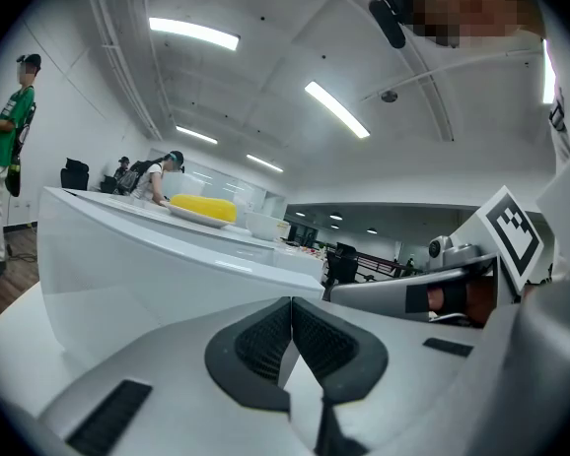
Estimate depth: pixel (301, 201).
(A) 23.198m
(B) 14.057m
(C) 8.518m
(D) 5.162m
D

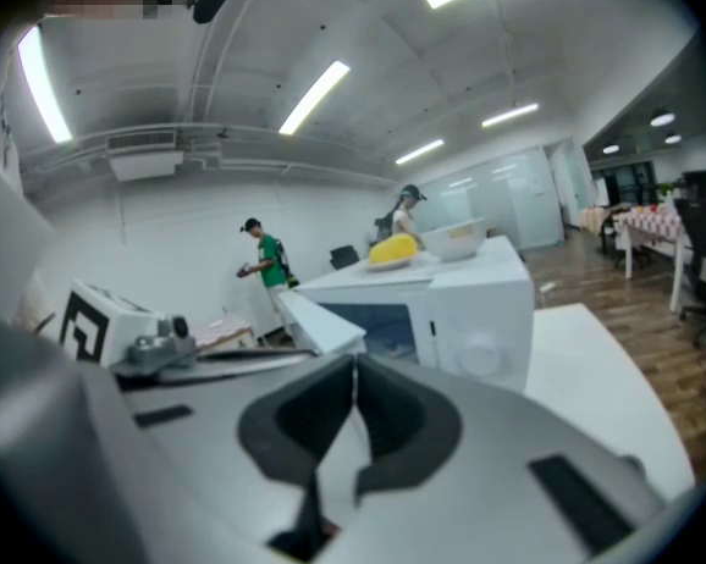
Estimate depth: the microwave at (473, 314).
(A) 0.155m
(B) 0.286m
A

